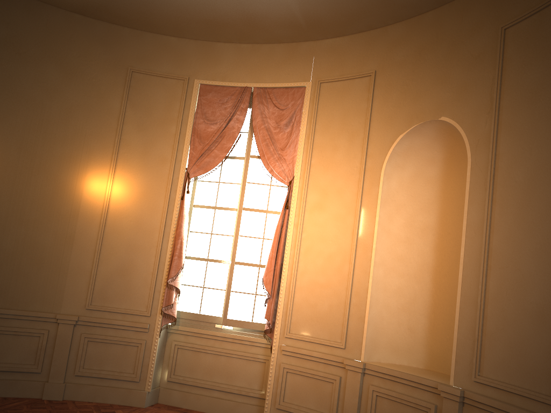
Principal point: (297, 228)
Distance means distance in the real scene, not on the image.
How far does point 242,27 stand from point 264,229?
2.27 meters

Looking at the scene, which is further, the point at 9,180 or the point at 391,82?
the point at 9,180

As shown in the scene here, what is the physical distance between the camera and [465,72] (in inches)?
163

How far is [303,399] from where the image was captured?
4722 millimetres

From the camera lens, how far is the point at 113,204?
5.40 metres

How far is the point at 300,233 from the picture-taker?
199 inches

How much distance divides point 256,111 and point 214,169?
2.72 feet

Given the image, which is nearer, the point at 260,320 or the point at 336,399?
the point at 336,399

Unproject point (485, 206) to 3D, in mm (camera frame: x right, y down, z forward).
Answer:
(1454, -172, 3689)

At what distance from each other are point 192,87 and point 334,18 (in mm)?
1847

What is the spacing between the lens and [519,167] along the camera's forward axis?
349 cm

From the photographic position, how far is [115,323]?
206 inches

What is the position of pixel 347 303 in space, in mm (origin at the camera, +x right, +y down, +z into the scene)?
(486, 719, 4603)

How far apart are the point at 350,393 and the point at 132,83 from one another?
165 inches

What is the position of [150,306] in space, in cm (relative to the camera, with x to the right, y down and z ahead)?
(-163, 86, 530)

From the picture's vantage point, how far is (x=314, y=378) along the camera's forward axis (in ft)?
15.4

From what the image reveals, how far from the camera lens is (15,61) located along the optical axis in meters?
5.15

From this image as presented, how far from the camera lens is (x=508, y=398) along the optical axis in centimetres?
325

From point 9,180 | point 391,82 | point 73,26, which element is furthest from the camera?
point 73,26

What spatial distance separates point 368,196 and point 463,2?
1932mm

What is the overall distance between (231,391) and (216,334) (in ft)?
2.09

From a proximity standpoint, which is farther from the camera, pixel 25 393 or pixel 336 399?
pixel 25 393

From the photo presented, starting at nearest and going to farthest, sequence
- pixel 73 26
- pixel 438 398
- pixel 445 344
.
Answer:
pixel 438 398
pixel 445 344
pixel 73 26
